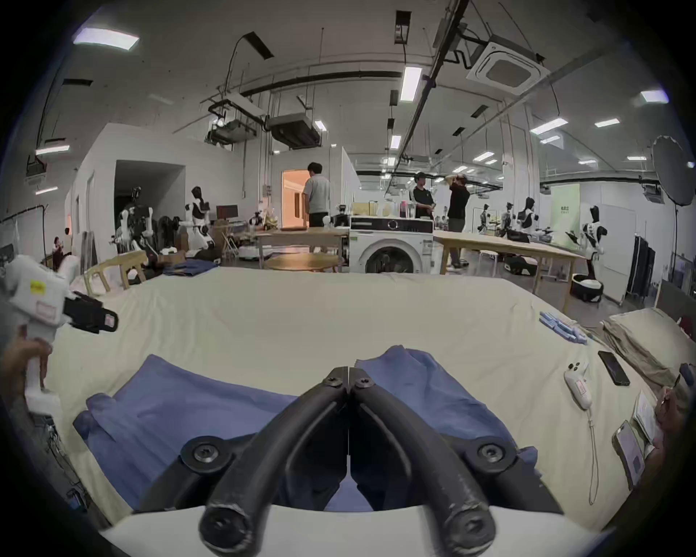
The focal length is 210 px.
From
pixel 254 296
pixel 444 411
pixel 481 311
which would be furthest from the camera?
pixel 254 296

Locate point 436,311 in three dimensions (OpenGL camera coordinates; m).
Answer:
(0.273, -0.099, -0.591)

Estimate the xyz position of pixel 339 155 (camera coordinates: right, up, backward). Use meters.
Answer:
(-0.264, 3.817, -5.626)

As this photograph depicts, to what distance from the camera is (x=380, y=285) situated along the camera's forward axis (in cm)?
83.4

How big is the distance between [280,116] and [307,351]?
5883 millimetres

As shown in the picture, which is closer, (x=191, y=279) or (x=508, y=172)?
(x=191, y=279)

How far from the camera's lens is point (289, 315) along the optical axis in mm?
561

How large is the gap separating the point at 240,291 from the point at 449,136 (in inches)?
367.23

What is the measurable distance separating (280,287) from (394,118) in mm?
8250

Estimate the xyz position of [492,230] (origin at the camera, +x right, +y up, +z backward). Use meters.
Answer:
(4.404, 1.482, -5.205)

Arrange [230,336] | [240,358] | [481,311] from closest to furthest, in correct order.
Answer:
[240,358], [230,336], [481,311]

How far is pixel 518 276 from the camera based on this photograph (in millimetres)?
3107

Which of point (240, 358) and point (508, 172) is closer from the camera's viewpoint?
point (240, 358)

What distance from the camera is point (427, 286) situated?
829mm

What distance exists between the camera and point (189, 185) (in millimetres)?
3666

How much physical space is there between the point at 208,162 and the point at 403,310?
613.2 cm

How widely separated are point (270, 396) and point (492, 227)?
6906 millimetres

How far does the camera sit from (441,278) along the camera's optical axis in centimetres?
94.0

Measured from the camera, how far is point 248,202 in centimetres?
550.4

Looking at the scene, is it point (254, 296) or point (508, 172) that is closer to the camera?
point (254, 296)

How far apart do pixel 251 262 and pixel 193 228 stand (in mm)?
1342

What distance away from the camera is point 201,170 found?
391.8cm

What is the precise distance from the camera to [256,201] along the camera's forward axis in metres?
5.484
